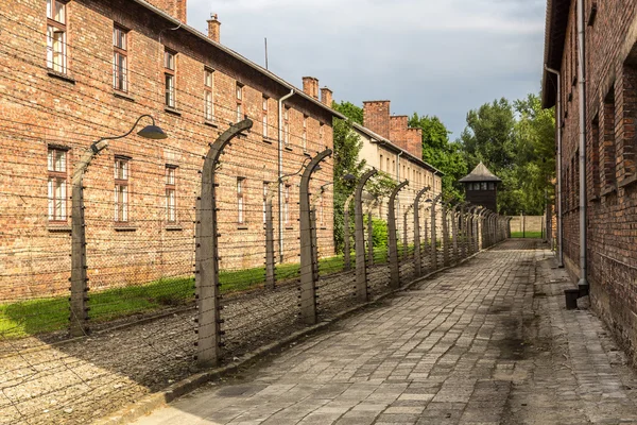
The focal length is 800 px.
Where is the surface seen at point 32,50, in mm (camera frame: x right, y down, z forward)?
(-5642, -3192, 15836)

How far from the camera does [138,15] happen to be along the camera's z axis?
20.0 metres

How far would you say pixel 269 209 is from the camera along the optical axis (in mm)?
16766

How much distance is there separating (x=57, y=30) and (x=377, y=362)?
11894 mm

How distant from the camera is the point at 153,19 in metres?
20.7

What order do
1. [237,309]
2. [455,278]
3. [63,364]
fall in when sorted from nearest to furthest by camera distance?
1. [63,364]
2. [237,309]
3. [455,278]

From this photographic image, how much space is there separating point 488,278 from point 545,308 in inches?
324

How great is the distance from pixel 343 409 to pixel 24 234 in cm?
1105

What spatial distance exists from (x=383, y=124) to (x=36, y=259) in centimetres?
4281

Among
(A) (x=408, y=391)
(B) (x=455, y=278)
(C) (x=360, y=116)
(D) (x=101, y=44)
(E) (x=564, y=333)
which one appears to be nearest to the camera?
(A) (x=408, y=391)

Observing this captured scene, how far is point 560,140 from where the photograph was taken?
2572 centimetres

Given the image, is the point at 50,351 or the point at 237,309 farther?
the point at 237,309

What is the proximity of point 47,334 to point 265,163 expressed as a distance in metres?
17.9

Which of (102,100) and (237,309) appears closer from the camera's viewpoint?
(237,309)

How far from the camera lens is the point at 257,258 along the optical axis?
26.2 metres

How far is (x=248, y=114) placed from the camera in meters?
26.8

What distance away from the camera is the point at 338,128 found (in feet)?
140

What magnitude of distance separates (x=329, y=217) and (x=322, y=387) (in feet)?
91.1

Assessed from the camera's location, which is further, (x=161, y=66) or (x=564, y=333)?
(x=161, y=66)

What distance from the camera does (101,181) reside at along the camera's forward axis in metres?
18.2

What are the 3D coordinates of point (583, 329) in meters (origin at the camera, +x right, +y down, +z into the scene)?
(3.45, 1.53, 10.46)

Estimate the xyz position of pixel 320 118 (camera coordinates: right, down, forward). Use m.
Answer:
(0.07, -4.18, 35.72)

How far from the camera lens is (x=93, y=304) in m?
13.2
